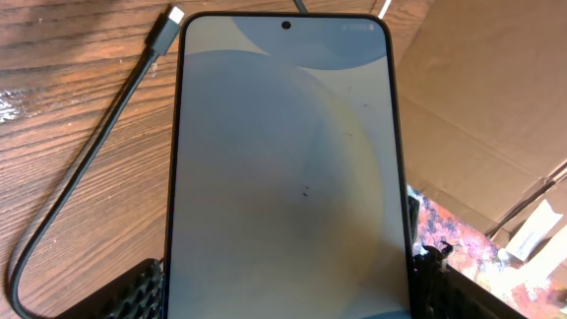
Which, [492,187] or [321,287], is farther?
[492,187]

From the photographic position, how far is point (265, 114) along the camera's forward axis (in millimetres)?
97

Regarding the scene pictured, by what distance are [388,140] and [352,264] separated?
38 millimetres

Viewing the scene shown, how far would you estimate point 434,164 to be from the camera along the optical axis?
33.98 inches

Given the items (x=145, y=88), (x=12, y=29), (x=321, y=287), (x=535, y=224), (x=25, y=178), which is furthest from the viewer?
(x=535, y=224)

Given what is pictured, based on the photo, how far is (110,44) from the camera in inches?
6.41

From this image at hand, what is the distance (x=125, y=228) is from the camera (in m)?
0.268

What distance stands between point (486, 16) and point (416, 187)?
17.88 inches

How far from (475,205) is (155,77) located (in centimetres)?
89.1

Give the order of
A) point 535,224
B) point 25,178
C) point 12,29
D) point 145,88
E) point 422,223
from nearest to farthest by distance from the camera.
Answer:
point 12,29
point 25,178
point 145,88
point 535,224
point 422,223

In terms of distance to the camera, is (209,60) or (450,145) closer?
(209,60)

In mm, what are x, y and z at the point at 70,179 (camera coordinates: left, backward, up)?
(130, -191, -12)

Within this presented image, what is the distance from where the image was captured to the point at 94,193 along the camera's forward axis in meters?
0.214

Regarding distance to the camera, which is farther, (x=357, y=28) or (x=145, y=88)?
(x=145, y=88)

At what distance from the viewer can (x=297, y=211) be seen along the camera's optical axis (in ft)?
0.305

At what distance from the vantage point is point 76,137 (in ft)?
0.583

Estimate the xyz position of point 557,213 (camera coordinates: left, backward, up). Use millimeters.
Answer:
(-642, -751, -126)

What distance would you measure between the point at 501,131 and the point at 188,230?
33.42 inches

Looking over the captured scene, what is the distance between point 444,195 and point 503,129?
0.228 meters

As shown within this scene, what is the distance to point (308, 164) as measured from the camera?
9.5 centimetres

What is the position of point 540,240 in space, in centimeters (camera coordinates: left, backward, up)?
(-63.8, -79.4, -20.2)

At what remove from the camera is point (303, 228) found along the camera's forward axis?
9.2cm

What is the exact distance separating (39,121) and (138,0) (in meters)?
0.078
